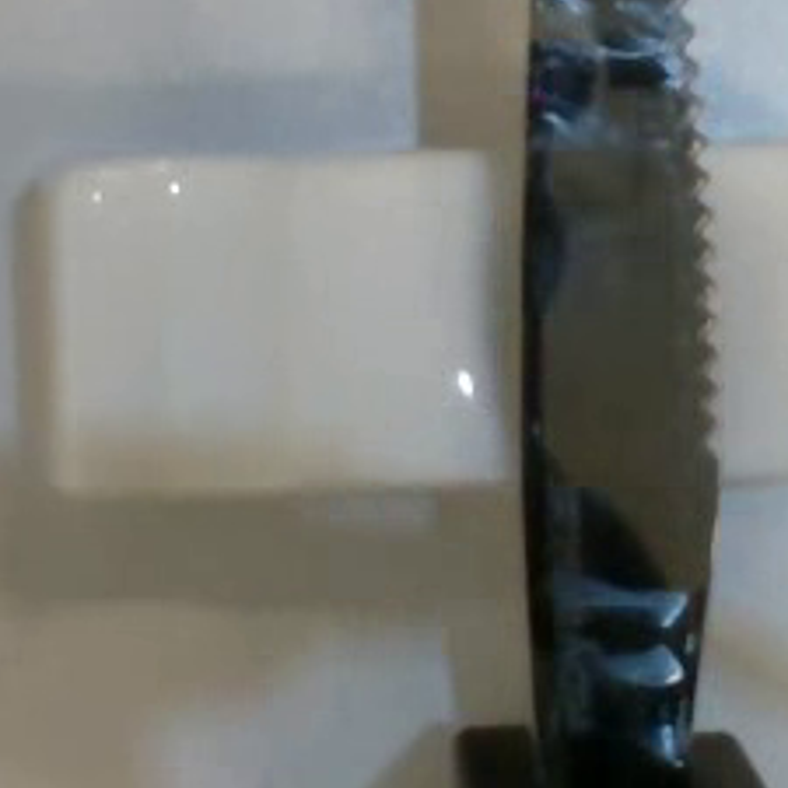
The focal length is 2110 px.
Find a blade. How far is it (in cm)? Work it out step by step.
Position in the image: (618, 362)
Edges: (527, 199), (702, 199)
Span in the image = 702 − 527 = 175 px
Actual span ≈ 1.4 cm
Depth = focal length × actual span / span in the image = 2110 × 1.4 / 175 = 16.9 cm
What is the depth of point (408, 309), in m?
0.19
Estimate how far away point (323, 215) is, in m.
0.19
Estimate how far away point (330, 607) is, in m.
0.21
